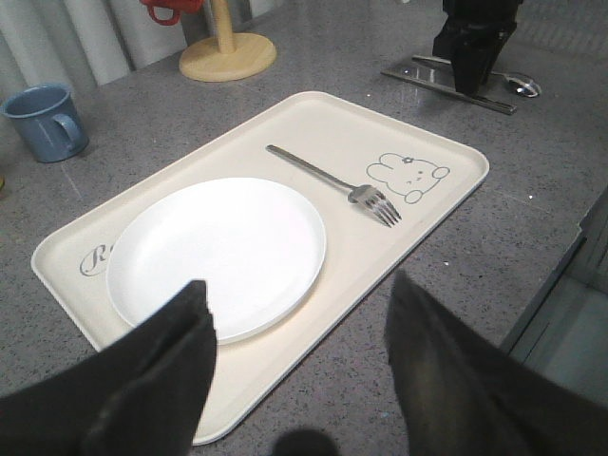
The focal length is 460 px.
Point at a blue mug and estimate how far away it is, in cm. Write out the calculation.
Location: (41, 111)
Edge pixels: (29, 89), (62, 159)
Apparent size = sqrt((62 - 29)^2 + (159 - 89)^2) = 77 px
True size: about 9.3 cm
Depth = focal length * true size / apparent size = 460 * 9.3 / 77 = 55.6 cm
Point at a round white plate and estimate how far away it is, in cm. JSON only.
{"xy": [245, 235], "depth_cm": 42.5}
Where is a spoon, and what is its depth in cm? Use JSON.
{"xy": [520, 83], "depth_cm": 56.1}
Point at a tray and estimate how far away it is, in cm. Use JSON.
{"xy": [359, 144], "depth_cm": 51.4}
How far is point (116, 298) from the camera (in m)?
0.37
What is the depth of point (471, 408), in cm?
7.5
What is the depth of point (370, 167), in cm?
48.1
